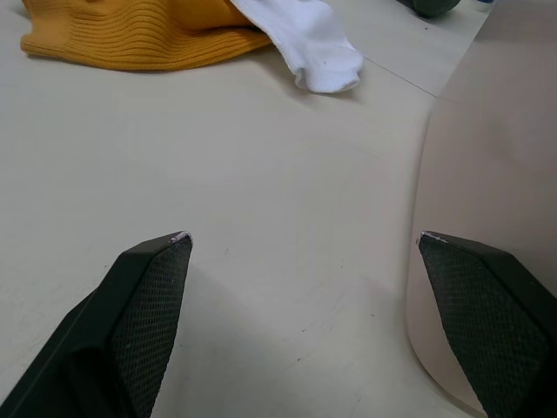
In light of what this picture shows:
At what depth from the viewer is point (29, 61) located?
168 mm

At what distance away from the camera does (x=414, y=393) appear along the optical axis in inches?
4.58

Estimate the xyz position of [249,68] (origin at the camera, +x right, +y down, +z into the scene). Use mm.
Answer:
(-18, -90, 218)

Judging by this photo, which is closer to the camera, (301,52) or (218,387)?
(218,387)

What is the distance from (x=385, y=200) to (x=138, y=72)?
151 mm

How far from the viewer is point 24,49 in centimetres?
16.9

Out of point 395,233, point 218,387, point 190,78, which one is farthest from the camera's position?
point 190,78

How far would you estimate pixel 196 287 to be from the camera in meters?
0.119

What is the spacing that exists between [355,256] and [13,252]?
0.126 meters

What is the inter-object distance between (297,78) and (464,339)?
173 mm

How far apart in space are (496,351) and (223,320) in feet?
0.258

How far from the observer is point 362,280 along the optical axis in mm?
140

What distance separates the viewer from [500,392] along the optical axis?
2.56 inches

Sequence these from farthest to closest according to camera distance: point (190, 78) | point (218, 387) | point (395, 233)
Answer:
point (190, 78), point (395, 233), point (218, 387)

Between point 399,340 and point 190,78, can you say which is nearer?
point 399,340

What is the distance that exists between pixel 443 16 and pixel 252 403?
1.551 feet

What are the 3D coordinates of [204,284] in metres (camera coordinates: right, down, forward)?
(-0.026, 0.027, 0.120)

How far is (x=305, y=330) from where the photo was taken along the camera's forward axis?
0.120 meters

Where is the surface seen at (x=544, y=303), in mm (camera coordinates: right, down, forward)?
(49, 18, 61)

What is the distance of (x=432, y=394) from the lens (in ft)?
0.385

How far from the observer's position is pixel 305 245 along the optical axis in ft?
0.470

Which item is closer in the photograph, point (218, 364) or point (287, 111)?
point (218, 364)
